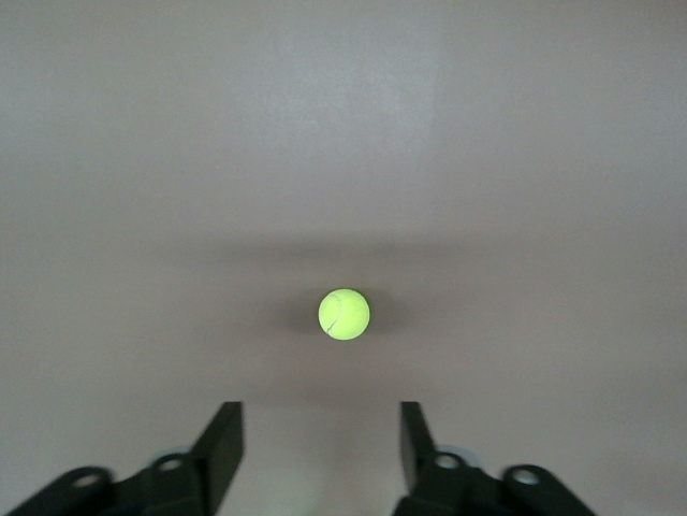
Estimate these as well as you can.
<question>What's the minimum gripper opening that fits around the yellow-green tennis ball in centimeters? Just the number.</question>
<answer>6.2</answer>
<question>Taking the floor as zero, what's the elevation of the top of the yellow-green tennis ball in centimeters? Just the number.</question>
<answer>7.6</answer>
